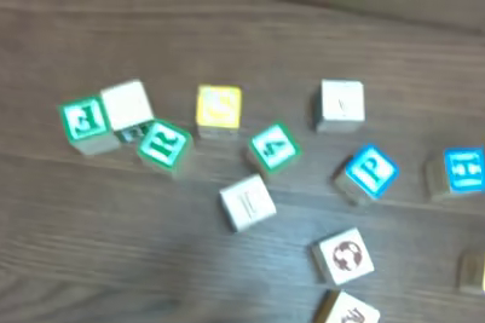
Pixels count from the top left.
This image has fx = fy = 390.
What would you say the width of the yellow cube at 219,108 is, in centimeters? 3.1 centimeters
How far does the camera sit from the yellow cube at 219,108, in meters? 0.279 meters
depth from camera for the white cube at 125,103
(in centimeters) 27.5 centimeters
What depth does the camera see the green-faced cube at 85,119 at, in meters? 0.273 meters
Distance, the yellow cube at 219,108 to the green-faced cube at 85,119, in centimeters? 9.4 centimeters
